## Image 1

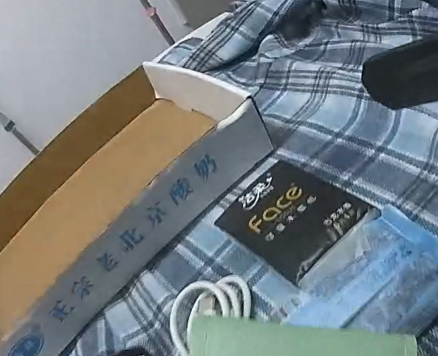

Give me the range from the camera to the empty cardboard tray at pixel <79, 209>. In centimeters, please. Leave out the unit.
31.7

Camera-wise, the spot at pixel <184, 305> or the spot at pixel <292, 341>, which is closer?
spot at pixel <292, 341>

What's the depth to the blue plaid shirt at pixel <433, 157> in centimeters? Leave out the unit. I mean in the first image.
17.8

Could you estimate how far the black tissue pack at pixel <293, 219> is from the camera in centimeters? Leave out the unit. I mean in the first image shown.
18.5

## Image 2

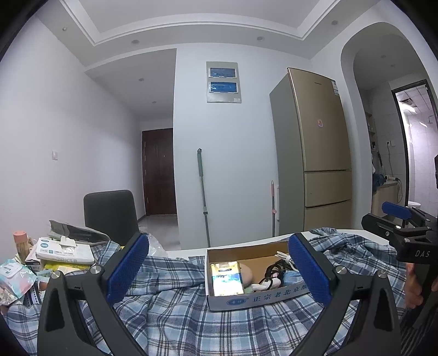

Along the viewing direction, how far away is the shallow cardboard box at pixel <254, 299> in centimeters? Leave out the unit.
23.2

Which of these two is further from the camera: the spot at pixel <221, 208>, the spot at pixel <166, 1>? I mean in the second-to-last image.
spot at pixel <166, 1>

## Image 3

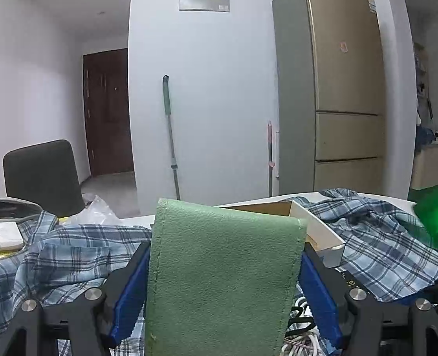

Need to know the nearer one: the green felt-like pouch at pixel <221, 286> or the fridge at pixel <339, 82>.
green felt-like pouch

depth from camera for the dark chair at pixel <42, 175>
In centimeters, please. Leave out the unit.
83.2

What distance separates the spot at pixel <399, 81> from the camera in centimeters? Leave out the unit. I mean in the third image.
121.3

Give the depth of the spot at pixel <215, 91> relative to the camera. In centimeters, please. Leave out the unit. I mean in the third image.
144.2

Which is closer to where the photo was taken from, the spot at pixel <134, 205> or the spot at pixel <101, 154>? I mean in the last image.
spot at pixel <134, 205>

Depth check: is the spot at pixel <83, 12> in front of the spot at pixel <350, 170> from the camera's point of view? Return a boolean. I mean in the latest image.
False

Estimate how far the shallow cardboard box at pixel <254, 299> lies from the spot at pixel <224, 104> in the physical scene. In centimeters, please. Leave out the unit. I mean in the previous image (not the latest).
156.1

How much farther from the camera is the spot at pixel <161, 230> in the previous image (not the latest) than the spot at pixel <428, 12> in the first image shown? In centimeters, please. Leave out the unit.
269.1

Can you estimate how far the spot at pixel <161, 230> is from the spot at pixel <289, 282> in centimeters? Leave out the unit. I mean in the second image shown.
301.8

